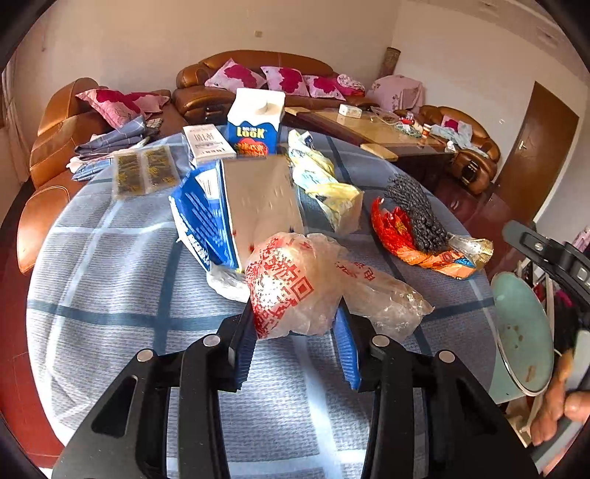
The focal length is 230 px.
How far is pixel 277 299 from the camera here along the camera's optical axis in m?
0.10

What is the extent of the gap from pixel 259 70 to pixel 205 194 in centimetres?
248.7

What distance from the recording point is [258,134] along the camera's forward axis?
0.936ft

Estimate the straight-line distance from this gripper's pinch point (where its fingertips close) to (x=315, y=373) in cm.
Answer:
5.4

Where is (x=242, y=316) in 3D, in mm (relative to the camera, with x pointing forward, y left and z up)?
(92, 23, -32)

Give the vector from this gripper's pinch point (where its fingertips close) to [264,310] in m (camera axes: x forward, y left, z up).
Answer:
(-0.033, 0.013, 0.004)

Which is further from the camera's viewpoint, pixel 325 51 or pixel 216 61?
pixel 325 51

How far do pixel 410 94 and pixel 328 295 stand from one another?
385.2cm

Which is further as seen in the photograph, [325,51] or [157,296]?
[325,51]

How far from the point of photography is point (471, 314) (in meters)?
0.17

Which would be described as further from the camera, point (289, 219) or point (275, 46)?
point (275, 46)

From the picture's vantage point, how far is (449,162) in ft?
5.07

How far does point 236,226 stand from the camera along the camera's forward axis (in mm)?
125

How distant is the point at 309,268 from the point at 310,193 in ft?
0.47

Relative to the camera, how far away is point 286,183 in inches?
6.01

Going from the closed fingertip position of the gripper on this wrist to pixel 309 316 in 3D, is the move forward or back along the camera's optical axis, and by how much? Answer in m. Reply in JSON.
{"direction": "back", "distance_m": 0.031}

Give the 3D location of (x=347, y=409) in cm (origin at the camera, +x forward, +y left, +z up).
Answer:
(11.3, -3.3, -10.6)

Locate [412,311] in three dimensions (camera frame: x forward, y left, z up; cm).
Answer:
(12.2, -7.2, -4.3)

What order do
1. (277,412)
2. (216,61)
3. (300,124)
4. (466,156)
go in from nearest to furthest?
1. (277,412)
2. (300,124)
3. (216,61)
4. (466,156)

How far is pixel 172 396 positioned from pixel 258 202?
0.468 feet

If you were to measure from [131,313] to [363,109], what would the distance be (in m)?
2.03

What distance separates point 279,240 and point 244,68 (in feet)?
7.74

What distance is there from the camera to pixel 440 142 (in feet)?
5.20

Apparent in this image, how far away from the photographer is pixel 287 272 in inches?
3.85

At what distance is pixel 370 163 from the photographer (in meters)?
0.37

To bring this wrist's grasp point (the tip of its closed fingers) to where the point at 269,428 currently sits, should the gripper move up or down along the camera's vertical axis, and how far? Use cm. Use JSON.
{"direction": "down", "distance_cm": 7.7}

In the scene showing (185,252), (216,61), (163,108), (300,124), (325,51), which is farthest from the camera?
(325,51)
